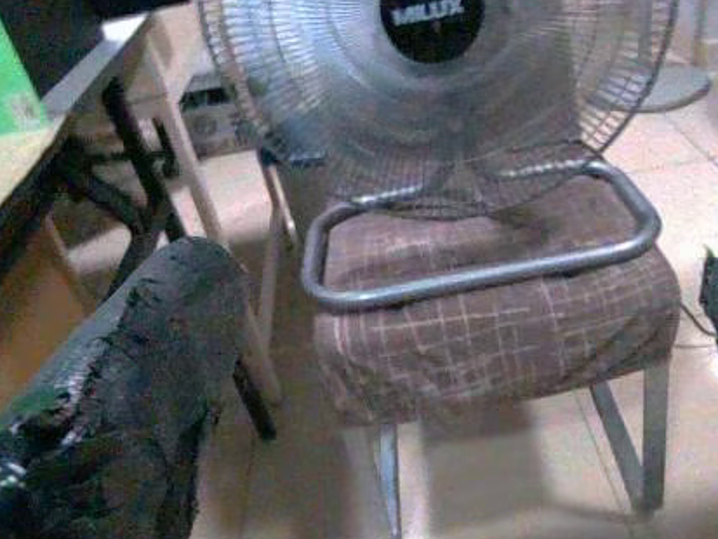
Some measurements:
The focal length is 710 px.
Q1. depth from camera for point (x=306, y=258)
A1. ~82.1cm.

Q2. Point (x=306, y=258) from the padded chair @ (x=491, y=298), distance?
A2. ~22.8cm.

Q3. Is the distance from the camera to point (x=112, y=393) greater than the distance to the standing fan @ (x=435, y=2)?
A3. No.

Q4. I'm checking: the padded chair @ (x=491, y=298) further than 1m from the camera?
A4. No.

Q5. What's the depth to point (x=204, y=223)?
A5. ~108.1cm.

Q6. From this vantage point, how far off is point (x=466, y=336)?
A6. ~70.2cm.

